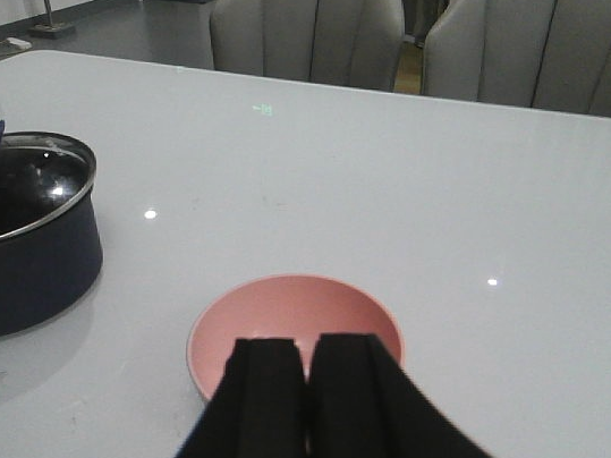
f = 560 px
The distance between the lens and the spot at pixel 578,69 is 117.1 centimetres.
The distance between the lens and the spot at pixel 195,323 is 36.6 centimetres.
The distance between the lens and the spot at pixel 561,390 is 39.5 centimetres.
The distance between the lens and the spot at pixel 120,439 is 35.6 centimetres.
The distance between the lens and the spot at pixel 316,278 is 41.1 centimetres.
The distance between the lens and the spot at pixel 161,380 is 39.7 centimetres.
